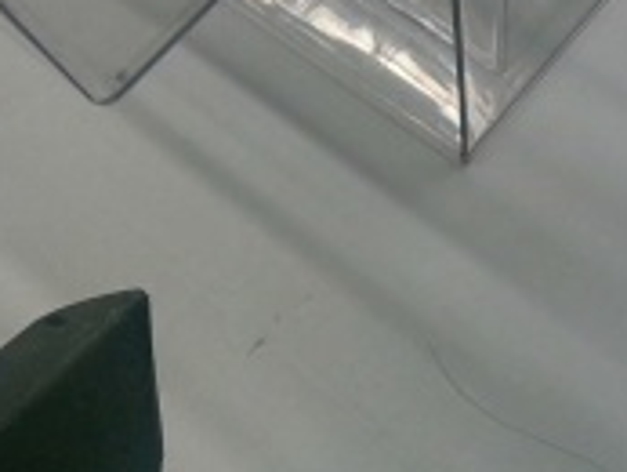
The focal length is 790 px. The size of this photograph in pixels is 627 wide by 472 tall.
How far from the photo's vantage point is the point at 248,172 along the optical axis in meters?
0.241

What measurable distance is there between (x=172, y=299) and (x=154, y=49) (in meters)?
0.085

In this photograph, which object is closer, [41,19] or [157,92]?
[157,92]

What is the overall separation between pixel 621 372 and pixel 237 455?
0.341ft

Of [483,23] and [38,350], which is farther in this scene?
[483,23]

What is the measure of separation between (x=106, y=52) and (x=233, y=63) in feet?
0.142

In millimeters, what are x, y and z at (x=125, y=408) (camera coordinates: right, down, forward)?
(-20, 19, 88)

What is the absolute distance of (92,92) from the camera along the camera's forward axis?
264mm

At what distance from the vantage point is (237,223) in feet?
0.774

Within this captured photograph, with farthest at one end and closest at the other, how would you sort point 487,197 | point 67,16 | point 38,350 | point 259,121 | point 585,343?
point 67,16
point 259,121
point 487,197
point 585,343
point 38,350

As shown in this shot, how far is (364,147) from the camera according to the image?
23.6 centimetres

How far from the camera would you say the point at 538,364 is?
201 mm

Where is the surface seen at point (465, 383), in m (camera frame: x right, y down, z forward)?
(0.041, 0.039, 0.204)

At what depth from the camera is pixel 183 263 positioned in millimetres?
235

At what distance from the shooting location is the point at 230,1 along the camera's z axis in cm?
26.4

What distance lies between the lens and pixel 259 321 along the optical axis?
22.4 cm

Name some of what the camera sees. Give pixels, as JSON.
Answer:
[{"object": "thin hair-like thread", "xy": [552, 444]}]
